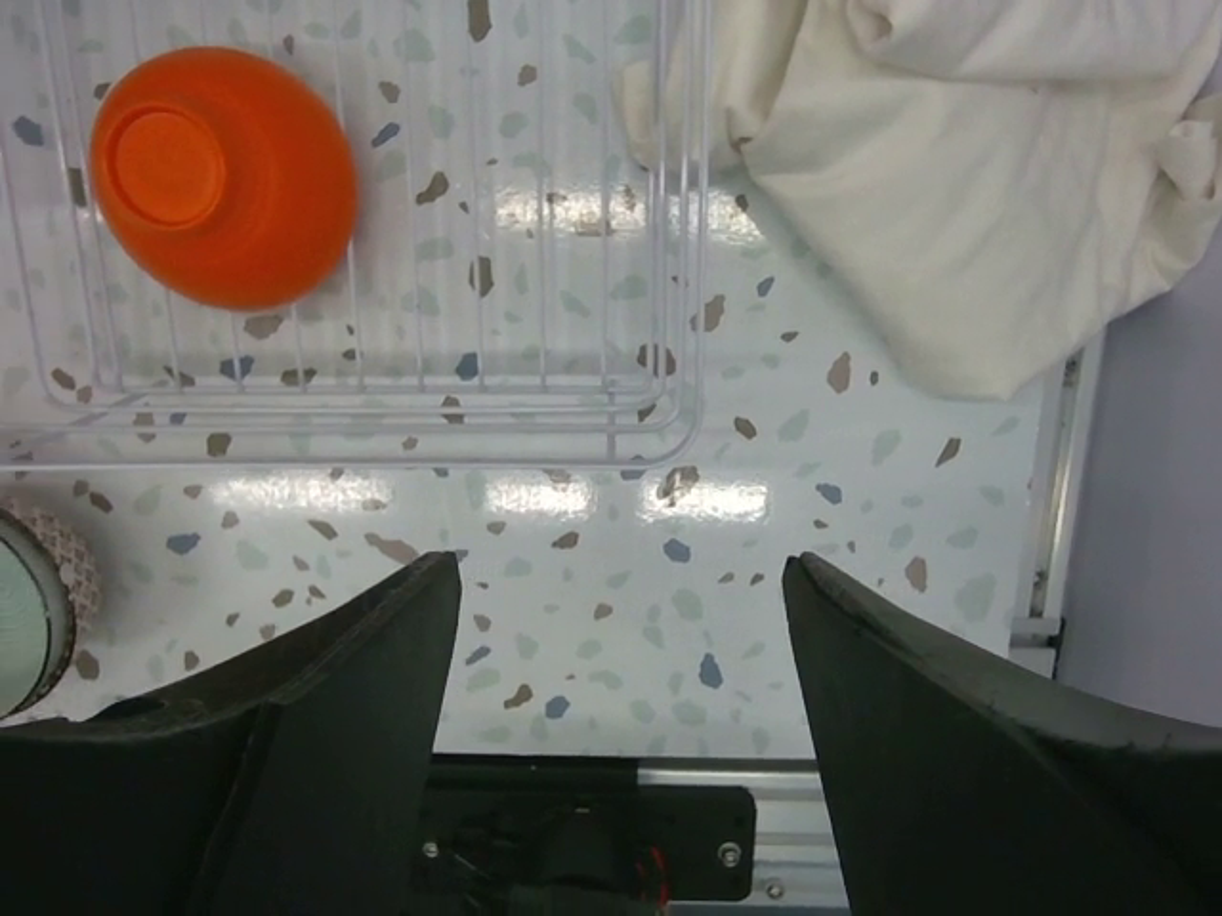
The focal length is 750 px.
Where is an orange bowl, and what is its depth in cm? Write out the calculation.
Position in the image: (222, 170)
Opposite edges: (223, 48), (223, 306)
Apparent size = 306 - 48 = 258 px
Actual size ≈ 10.5 cm
Depth = focal length * actual size / apparent size = 750 * 10.5 / 258 = 30.5 cm
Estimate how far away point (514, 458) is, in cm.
39.8
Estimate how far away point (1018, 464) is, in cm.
39.8
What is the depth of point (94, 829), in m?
0.05
